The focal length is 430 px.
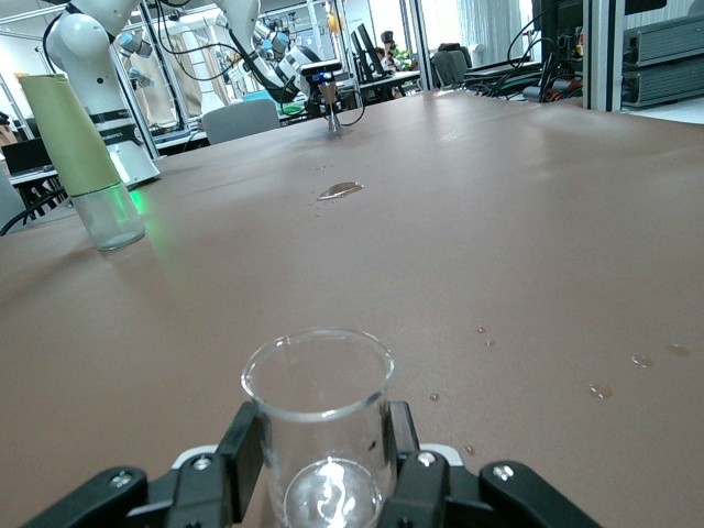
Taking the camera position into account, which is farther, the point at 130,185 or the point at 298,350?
the point at 130,185

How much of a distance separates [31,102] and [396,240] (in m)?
0.494

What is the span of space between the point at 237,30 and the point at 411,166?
2.460 feet

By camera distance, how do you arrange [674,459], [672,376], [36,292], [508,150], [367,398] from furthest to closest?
[508,150], [36,292], [672,376], [674,459], [367,398]

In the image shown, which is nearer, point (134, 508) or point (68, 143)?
point (134, 508)

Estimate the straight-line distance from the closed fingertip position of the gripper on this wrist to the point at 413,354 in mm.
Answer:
98

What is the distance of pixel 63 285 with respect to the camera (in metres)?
0.514

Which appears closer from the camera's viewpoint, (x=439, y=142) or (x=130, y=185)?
(x=439, y=142)

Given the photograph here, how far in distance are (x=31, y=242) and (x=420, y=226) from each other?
0.756m

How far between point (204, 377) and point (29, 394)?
0.143m

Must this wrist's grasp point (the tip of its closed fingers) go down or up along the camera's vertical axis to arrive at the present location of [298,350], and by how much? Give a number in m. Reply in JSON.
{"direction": "up", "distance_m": 0.027}

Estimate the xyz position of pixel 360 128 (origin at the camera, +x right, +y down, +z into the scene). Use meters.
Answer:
(0.015, -0.384, 1.188)

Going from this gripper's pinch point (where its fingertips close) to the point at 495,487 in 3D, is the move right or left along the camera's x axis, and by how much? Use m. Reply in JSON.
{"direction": "right", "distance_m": 0.045}

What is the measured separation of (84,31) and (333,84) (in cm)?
57.2

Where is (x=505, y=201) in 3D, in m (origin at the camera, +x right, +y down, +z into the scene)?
(0.156, -0.066, 0.439)

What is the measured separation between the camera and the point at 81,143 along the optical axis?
553 mm

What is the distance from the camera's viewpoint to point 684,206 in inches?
13.46

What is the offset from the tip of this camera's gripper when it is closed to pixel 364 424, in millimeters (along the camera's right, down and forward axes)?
(14, -10, -30)

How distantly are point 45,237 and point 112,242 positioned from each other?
0.308 m

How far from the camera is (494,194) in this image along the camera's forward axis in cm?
46.7

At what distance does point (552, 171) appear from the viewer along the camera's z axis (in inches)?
19.34

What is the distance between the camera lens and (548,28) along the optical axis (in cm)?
111.2

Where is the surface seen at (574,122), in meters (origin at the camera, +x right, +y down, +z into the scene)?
(0.349, -0.227, 0.671)

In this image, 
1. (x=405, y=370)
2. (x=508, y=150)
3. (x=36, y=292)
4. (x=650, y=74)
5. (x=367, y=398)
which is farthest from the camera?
(x=650, y=74)

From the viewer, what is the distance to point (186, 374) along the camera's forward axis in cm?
28.4

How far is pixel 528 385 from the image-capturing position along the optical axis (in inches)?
8.22

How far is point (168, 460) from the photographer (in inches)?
8.54
